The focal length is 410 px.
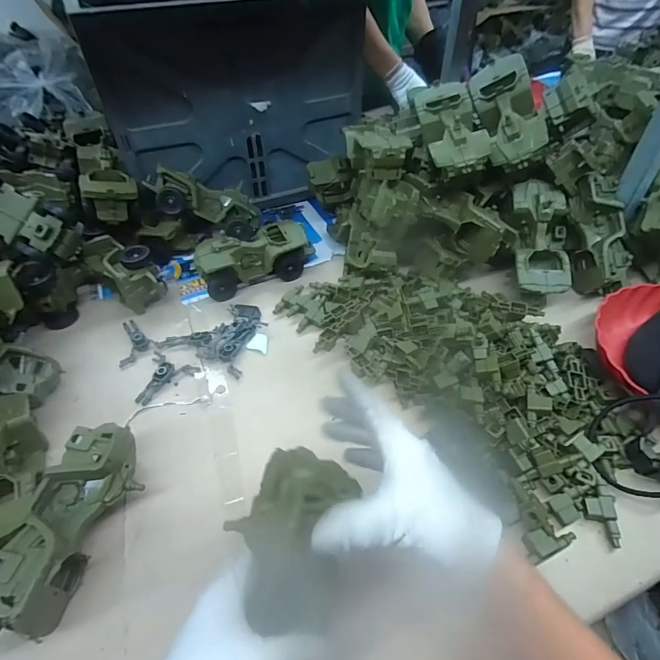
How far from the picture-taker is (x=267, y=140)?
721 mm

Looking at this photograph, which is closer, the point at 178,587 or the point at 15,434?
the point at 178,587

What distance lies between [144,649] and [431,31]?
1393mm

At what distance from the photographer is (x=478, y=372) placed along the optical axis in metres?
0.47

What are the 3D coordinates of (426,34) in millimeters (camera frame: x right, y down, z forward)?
(265, -808, 1111)

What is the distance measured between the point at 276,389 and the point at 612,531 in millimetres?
391

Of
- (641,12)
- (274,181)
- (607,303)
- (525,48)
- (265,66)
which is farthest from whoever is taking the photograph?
(525,48)

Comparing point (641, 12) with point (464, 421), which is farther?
point (641, 12)

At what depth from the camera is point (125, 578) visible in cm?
38.1

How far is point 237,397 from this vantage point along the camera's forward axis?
519 millimetres

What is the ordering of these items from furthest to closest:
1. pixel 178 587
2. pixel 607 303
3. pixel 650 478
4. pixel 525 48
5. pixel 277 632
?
pixel 525 48 → pixel 607 303 → pixel 650 478 → pixel 178 587 → pixel 277 632

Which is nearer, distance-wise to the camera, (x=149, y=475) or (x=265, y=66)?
(x=149, y=475)

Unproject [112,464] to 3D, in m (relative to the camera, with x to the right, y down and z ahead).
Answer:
(-0.208, 0.128, 0.388)

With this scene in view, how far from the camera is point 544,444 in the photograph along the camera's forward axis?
43.9 centimetres

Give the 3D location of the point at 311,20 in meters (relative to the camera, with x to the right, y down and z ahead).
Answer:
(-0.029, -0.481, 0.632)

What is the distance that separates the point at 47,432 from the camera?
0.47 metres

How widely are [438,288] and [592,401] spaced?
0.24 metres

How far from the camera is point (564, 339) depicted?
569 millimetres

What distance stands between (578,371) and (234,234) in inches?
21.40

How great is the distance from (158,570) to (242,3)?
2.381 feet

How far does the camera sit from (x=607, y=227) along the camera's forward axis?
2.002 feet

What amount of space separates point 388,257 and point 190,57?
1.360 feet

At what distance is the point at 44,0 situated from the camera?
62.30 inches
